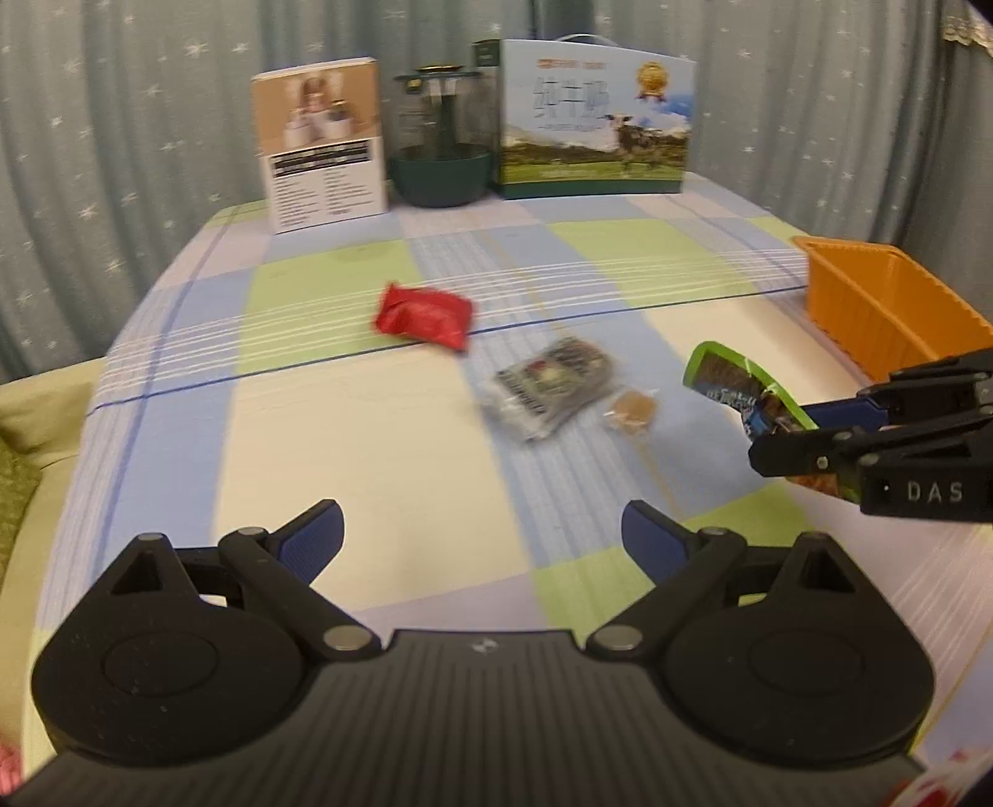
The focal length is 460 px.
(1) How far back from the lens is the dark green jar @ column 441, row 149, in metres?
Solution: Measured from the camera, the dark green jar @ column 441, row 149 is 0.471 m away.
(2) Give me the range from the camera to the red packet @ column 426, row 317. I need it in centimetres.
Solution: From the viewpoint of this photo, the red packet @ column 426, row 317 is 29.3 cm away.
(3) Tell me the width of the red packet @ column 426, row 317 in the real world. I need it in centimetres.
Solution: The real width of the red packet @ column 426, row 317 is roughly 3.8 cm.
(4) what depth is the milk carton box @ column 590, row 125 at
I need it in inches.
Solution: The milk carton box @ column 590, row 125 appears at a camera distance of 19.3 in.
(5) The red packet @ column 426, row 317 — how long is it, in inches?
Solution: End to end, the red packet @ column 426, row 317 spans about 2.5 in.
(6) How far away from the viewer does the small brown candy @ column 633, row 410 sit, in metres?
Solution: Looking through the camera, the small brown candy @ column 633, row 410 is about 0.248 m away.
